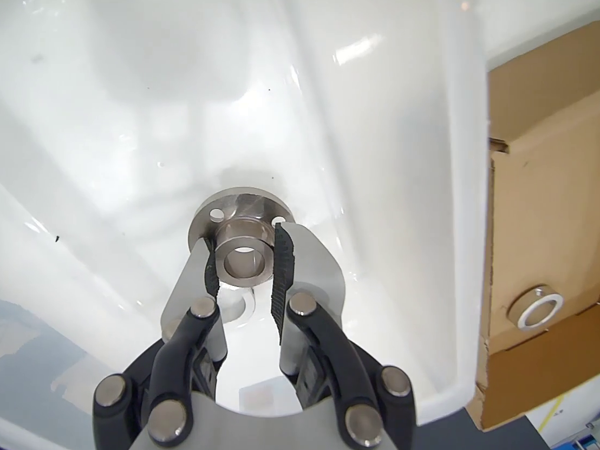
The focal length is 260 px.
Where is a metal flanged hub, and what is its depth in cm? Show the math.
Pixel: (237, 219)
Opposite edges: (195, 216), (272, 248)
Apparent span = √((272 − 195)² + (248 − 216)²) = 83 px
Physical span ≈ 4.0 cm
Distance from the camera = focal length × physical span ÷ apparent span = 260 × 4.0 ÷ 83 = 12.5 cm
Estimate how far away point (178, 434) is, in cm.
5.3
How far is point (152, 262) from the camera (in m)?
0.17
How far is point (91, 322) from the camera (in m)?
0.20
